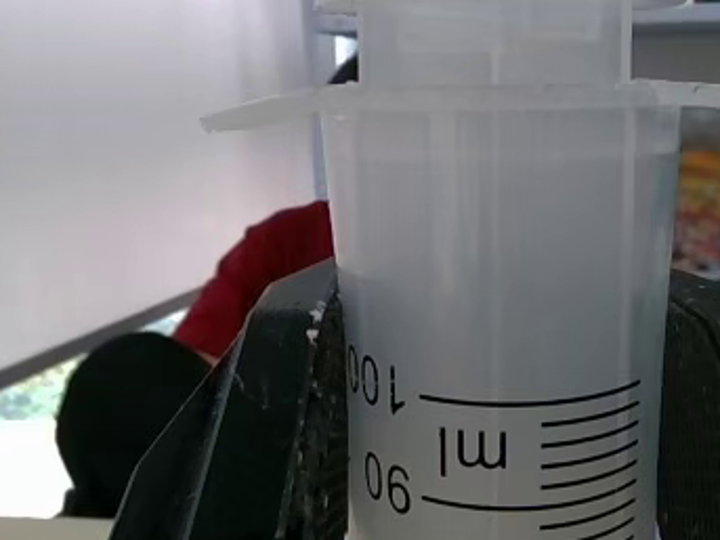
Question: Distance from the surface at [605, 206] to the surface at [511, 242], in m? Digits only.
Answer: 0.010

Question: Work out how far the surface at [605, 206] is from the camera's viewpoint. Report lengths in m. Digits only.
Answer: 0.078

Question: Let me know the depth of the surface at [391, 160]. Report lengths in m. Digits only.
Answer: 0.081

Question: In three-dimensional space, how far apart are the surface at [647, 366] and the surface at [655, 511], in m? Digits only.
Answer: 0.018

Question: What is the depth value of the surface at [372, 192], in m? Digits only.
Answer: 0.083

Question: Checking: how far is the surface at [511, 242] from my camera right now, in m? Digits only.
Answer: 0.078

